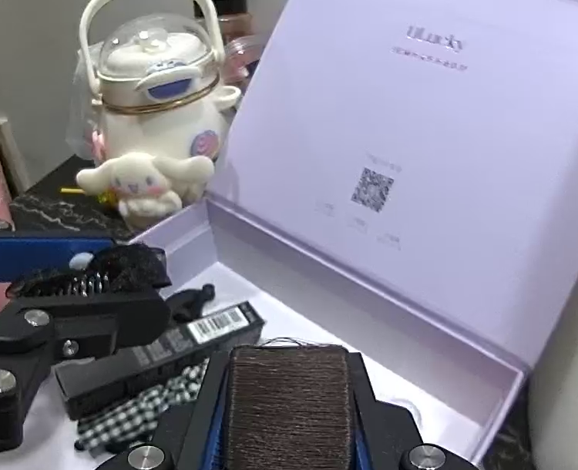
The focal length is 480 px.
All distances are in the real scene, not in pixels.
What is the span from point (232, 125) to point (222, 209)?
5.5cm

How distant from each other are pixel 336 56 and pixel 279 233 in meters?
0.109

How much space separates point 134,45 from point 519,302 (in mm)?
270

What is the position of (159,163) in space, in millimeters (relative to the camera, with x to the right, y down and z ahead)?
(-79, -44, 282)

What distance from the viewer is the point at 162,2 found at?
52.4 centimetres

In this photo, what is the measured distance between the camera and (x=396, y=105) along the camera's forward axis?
0.788 feet

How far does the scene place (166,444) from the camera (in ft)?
0.275

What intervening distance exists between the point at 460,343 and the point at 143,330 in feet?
0.477

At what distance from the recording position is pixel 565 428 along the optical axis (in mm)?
189

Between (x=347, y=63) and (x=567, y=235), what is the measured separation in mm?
152

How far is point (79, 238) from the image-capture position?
0.538 ft

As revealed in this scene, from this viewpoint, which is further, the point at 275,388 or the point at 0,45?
the point at 0,45

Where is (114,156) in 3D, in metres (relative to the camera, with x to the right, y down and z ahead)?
(-0.114, -0.051, 0.294)

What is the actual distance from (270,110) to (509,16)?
152mm

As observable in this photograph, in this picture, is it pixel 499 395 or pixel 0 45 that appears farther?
pixel 0 45

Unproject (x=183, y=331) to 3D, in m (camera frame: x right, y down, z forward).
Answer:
(-0.055, 0.051, 0.243)

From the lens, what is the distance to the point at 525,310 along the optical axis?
19.5 centimetres

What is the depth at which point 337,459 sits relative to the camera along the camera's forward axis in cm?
8.5

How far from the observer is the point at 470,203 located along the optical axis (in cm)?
21.4

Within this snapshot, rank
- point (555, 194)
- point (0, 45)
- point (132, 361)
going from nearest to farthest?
point (555, 194) < point (132, 361) < point (0, 45)

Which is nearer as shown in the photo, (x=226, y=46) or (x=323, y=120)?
(x=323, y=120)

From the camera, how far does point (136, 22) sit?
0.285m

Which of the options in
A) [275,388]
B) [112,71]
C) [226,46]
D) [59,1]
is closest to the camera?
[275,388]
